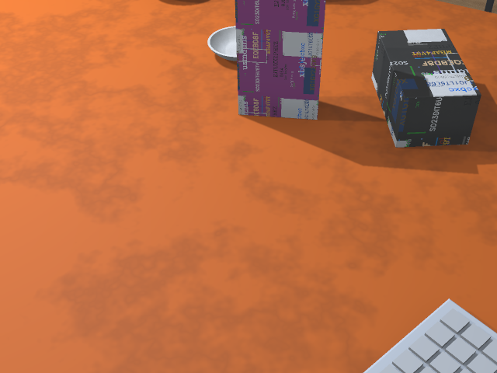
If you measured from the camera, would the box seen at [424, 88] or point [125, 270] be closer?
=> point [125, 270]
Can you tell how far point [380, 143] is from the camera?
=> 69.3 centimetres
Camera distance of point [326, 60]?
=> 81.8 centimetres
